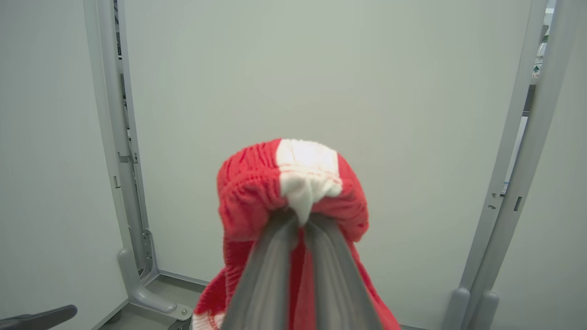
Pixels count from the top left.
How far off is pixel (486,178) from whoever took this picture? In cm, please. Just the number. 49.7
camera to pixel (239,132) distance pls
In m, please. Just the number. 0.593
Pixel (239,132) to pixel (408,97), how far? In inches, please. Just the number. 16.4
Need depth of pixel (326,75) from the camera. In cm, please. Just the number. 50.7
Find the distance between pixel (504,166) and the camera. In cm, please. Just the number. 48.3
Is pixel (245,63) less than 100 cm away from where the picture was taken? Yes.
